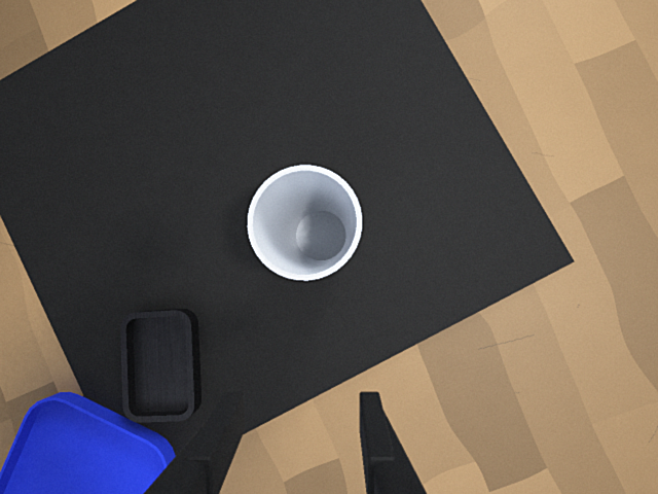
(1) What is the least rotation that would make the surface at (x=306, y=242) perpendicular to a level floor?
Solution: ~90 deg
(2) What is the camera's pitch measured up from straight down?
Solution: ~5 deg
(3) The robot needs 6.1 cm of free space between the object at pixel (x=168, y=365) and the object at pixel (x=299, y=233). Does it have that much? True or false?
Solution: True
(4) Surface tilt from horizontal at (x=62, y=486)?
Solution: ~0 deg
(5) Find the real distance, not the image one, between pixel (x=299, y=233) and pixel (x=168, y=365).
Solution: ~15.1 cm
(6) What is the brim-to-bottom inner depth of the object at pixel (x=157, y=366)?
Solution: ~1.0 cm
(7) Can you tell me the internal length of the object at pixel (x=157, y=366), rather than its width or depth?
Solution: ~7.6 cm
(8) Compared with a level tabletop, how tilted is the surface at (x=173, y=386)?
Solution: ~0 deg
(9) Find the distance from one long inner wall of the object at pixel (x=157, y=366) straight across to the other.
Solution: ~4.9 cm
